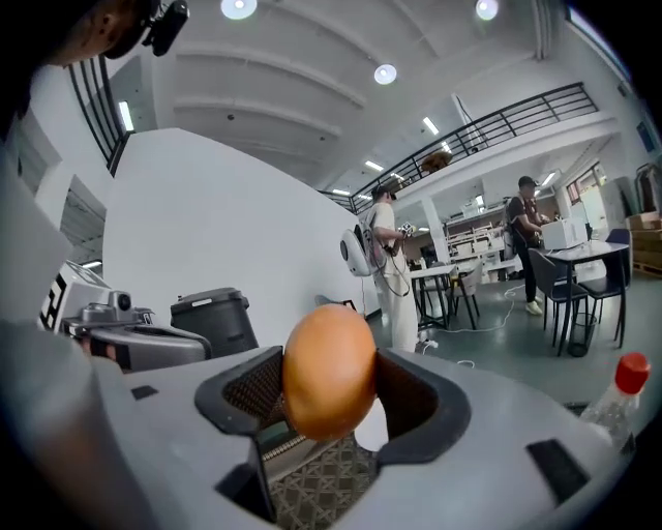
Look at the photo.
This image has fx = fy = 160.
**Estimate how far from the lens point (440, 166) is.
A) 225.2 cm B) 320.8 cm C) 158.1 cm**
B) 320.8 cm

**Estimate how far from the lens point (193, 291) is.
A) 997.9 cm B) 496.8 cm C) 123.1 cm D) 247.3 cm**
C) 123.1 cm

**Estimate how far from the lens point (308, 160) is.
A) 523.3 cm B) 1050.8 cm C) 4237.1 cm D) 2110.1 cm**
A) 523.3 cm

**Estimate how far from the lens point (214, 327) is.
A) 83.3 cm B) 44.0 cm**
A) 83.3 cm

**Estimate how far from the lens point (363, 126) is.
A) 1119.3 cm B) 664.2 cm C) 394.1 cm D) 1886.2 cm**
C) 394.1 cm

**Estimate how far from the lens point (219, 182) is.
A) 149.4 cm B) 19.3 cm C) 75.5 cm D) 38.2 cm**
A) 149.4 cm

